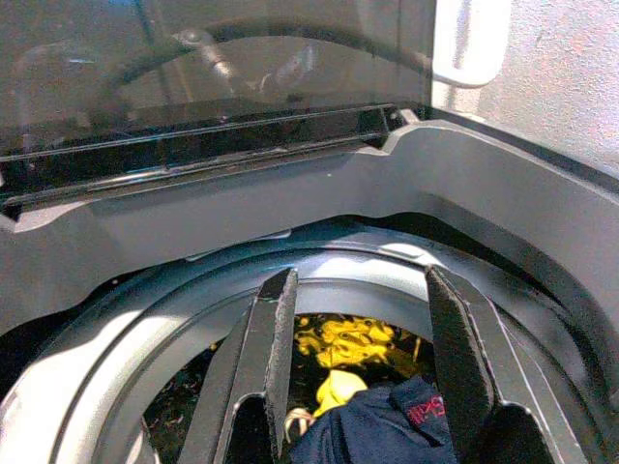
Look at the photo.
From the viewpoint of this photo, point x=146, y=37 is 26.1 cm away.
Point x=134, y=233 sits 28.4 cm from the camera.
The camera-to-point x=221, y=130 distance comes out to 29.1 cm.
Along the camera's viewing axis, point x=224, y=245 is 32.8 cm out.
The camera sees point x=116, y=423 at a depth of 31.8 cm.
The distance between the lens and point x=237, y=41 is 29.1 cm.
